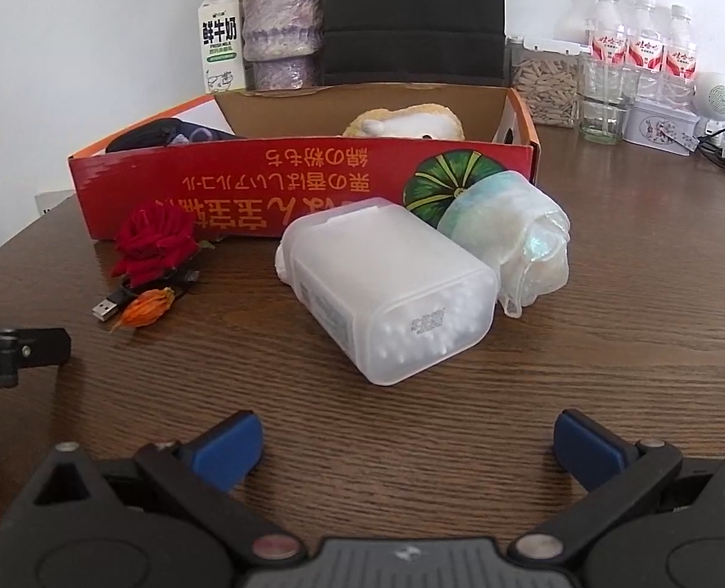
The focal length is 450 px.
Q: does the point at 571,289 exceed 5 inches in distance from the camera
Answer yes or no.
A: Yes
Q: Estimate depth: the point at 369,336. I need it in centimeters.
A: Approx. 16.0 centimeters
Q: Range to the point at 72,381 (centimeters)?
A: Approx. 18.9 centimeters
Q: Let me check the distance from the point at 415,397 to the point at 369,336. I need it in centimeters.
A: Approx. 3.4 centimeters
